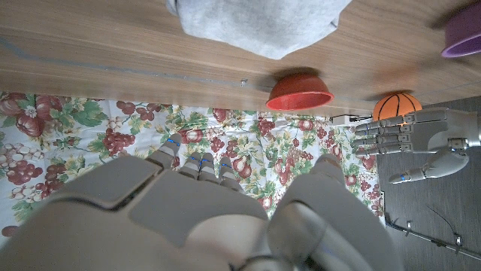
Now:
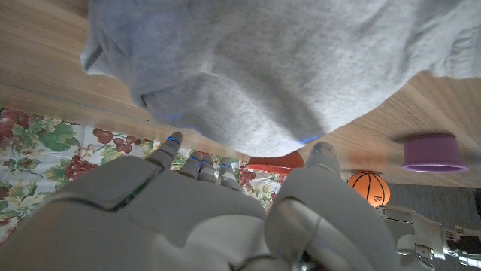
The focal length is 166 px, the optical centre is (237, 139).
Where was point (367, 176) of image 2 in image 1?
[395, 97]
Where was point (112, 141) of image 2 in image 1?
[135, 111]
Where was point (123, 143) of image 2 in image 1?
[145, 112]
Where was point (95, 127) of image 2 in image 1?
[117, 100]
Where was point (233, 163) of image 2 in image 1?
[251, 116]
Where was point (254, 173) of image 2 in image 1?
[273, 122]
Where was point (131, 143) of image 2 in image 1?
[153, 110]
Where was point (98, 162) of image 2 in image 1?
[129, 132]
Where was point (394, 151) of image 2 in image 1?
[431, 47]
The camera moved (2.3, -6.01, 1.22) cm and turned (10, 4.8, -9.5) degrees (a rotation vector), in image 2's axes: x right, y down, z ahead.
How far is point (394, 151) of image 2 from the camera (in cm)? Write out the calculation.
In image 1: (431, 47)
Lens distortion: small, but non-square pixels can throw off triangulation
Depth by eye ≈ 32.5 cm
